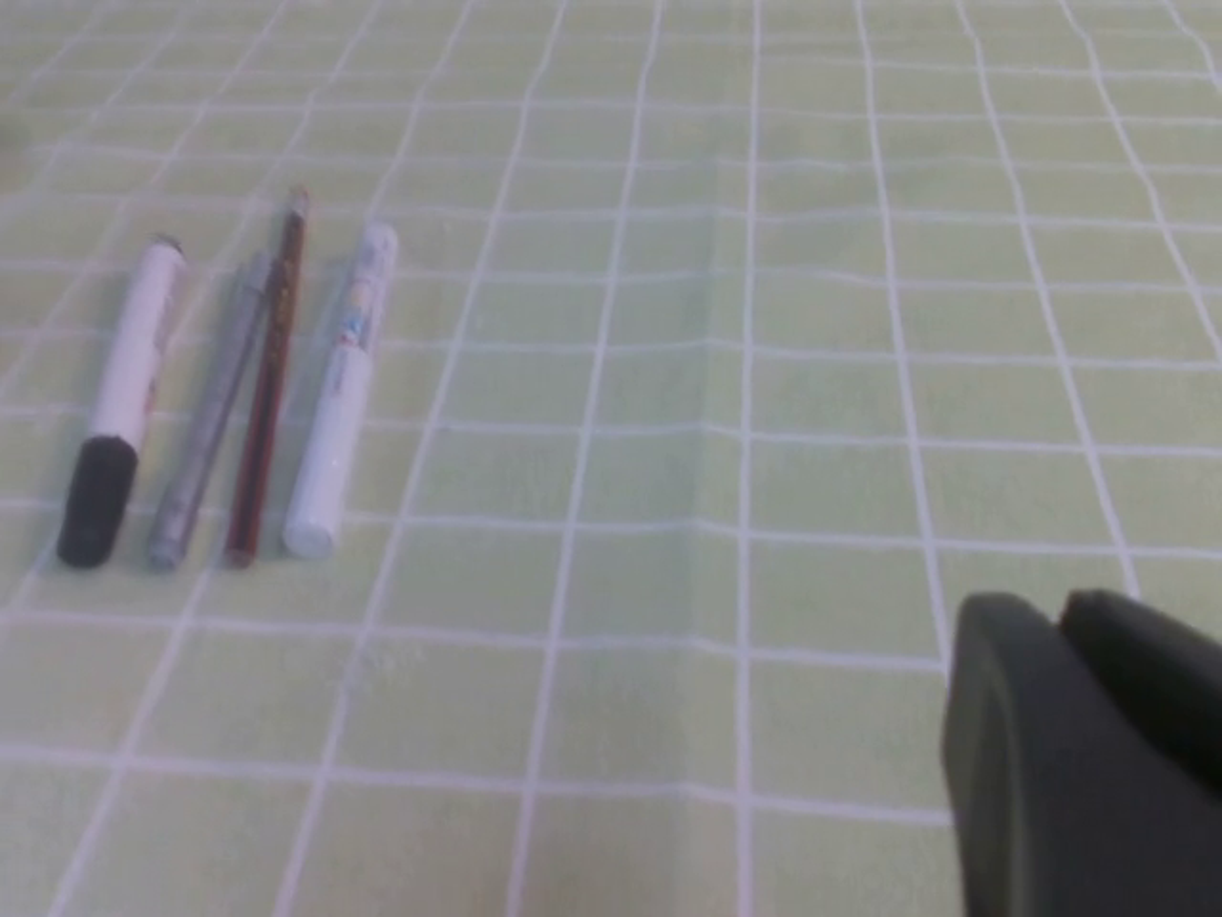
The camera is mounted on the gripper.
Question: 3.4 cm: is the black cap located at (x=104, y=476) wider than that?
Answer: No.

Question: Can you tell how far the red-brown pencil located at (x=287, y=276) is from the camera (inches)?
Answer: Looks like 16.0 in.

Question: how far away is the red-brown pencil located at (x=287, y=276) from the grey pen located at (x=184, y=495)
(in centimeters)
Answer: About 11.1 cm apart.

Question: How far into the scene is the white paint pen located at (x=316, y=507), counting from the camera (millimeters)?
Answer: It's roughly 315 mm from the lens.

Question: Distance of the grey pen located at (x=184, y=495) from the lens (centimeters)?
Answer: 32.6 cm from the camera.

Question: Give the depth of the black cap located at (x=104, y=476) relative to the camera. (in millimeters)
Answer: 326 mm from the camera.

